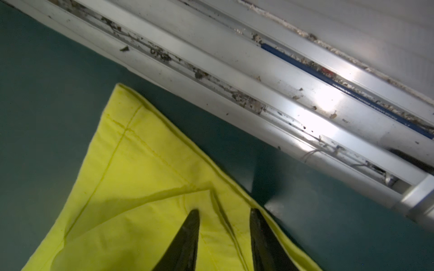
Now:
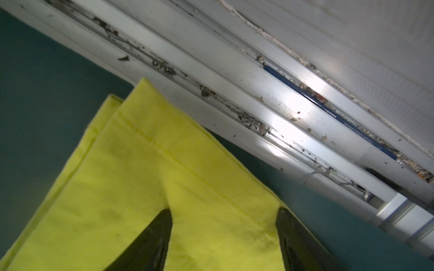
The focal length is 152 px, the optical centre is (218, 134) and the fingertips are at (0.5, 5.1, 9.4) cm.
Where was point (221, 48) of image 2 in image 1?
[216, 32]
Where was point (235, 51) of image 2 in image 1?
[230, 33]
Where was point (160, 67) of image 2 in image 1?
[157, 54]
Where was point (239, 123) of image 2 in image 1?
[233, 102]
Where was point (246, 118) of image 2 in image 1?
[240, 97]
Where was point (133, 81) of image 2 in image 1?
[133, 69]
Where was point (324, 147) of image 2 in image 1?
[333, 126]
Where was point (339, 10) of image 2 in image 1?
out of view
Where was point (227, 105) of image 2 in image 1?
[220, 85]
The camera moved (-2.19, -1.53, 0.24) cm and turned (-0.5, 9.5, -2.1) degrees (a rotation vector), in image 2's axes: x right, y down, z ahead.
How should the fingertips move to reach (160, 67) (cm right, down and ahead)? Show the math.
Same point in image 1: (157, 54)
Lens distortion: small
Corrected for the turn = (157, 54) rotated by (0.5, -9.5, 2.1) degrees = (128, 42)
Shift in x = 128 - 160 = -32 px
Pixels from centre = 128 - 218 = -90 px
Depth = (focal length * move right - pixels from centre * move ahead) / shift = (152 * (-2.19) - (-90) * 0.24) / (-32) = (-332.88 - (-21.6)) / (-32) = -311.28 / (-32) = 9.7 cm
Right of the camera ~ -3.7 cm
Down from the camera ~ -4.0 cm
Offset = (right, down, depth) - fingertips = (-3.7, -4.0, 9.7) - (0.5, 5.1, 9.4) = (-4.2, -9.1, 0.3) cm
Is that point where the fingertips would close? no
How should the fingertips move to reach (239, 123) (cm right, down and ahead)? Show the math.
Same point in image 1: (233, 102)
Lens distortion: small
Corrected for the turn = (233, 102) rotated by (0.5, -9.5, 2.1) degrees = (209, 101)
Shift in x = 209 - 239 = -30 px
Pixels from centre = 209 - 218 = -9 px
Depth = (focal length * move right - pixels from centre * move ahead) / shift = (152 * (-2.19) - (-9) * 0.24) / (-30) = (-332.88 - (-2.16)) / (-30) = -330.72 / (-30) = 11.0 cm
Right of the camera = (x - centre x) * depth / focal length = (239 - 218) * 11.0 / 152 = 1.5 cm
Down from the camera = (y - centre y) * depth / focal length = (123 - 134) * 11.0 / 152 = -0.8 cm
Offset = (right, down, depth) - fingertips = (1.5, -0.8, 11.0) - (0.5, 5.1, 9.4) = (1.0, -5.9, 1.6) cm
Is that point where the fingertips would close? no
